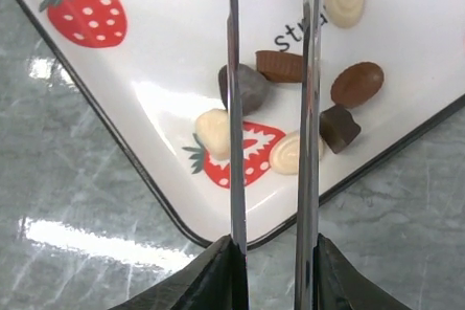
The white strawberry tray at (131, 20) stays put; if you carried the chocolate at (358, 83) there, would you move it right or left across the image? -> left
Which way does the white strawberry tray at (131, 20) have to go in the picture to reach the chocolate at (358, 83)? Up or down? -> down
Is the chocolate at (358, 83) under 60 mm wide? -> yes
